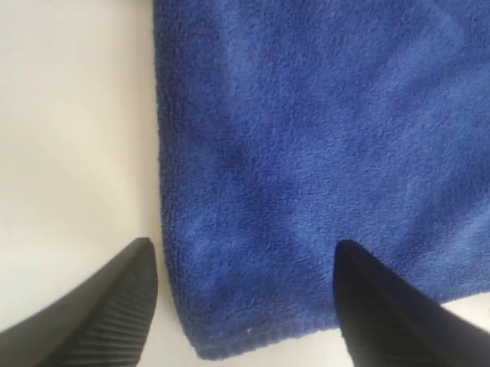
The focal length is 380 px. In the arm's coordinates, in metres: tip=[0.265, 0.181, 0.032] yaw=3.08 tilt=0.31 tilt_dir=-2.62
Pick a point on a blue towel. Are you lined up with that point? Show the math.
Blue towel: pixel (324, 121)
Going straight down, the gripper lands at: (232, 247)
Error right in the picture ~ 0.034 m
Error up in the picture ~ 0.046 m
Picture right, in the arm's axes = (cos(yaw), sin(yaw)) = (cos(3.08), sin(3.08)) = (-0.998, 0.062)
Picture up, in the arm's axes = (-sin(yaw), cos(yaw)) = (-0.062, -0.998)
Move = error right * picture right + error up * picture up = 0.034 * (-0.998, 0.062) + 0.046 * (-0.062, -0.998) = (-0.037, -0.044) m
Target = tip + move = (0.265, 0.181) + (-0.037, -0.044) = (0.228, 0.137) m
Distance to move = sqrt((-0.037)**2 + (-0.044)**2) = 0.057 m
Lined up (within 0.02 m)? 0.057 >= 0.02, so no
